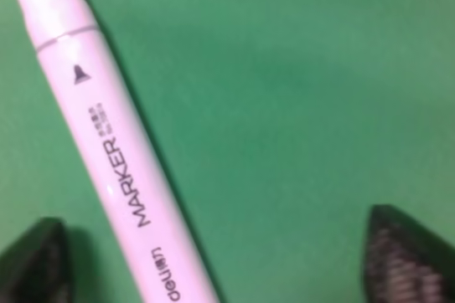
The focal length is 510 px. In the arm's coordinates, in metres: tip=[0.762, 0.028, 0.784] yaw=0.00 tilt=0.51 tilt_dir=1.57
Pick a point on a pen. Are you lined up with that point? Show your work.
Pen: pixel (79, 64)
Going straight down, the gripper lands at: (210, 222)
Offset right in the image ≈ -0.031 m
Offset up in the image ≈ 0.039 m
Image right, in the arm's axes = (cos(yaw), sin(yaw)) = (cos(0.00), sin(0.00)) = (1.000, 0.000)
Image up, in the arm's axes = (-sin(yaw), cos(yaw)) = (0.000, 1.000)
Move = offset right × image right + offset up × image up = -0.031 × (1.000, 0.000) + 0.039 × (0.000, 1.000) = (-0.031, 0.039) m
Goal = tip + move = (0.762, 0.028) + (-0.031, 0.039) = (0.731, 0.067) m
Distance to move = √((-0.031)² + 0.039²) = 0.050 m
Lined up (within 0.02 m)? 0.050 ≥ 0.02, so no
